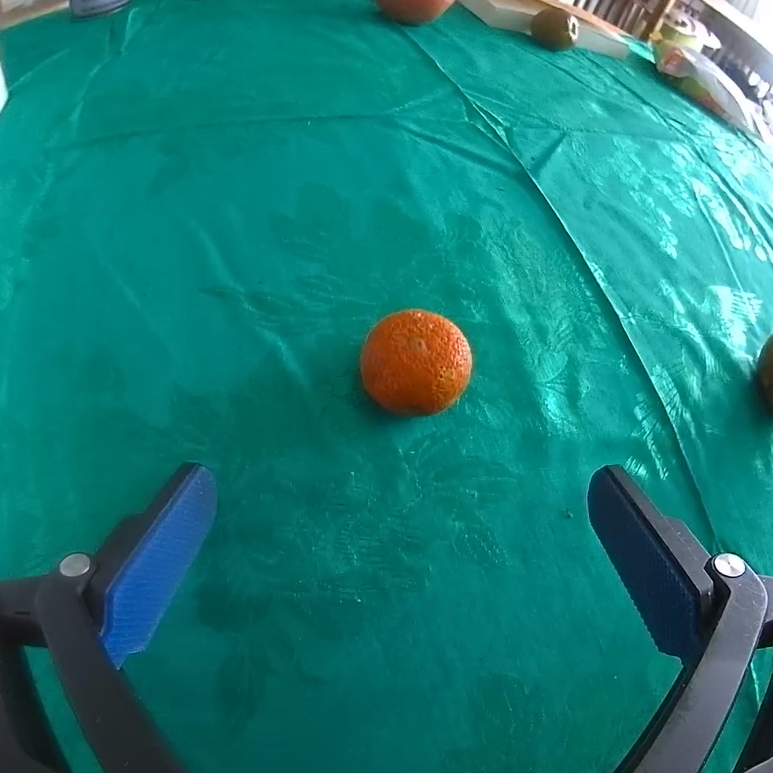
[request] gripper aperture needed for the orange near (417,360)?
[reply] Approx. 32 mm
[request] Find the distance between the orange near (417,360) and the camera.
[reply] Approx. 125 mm
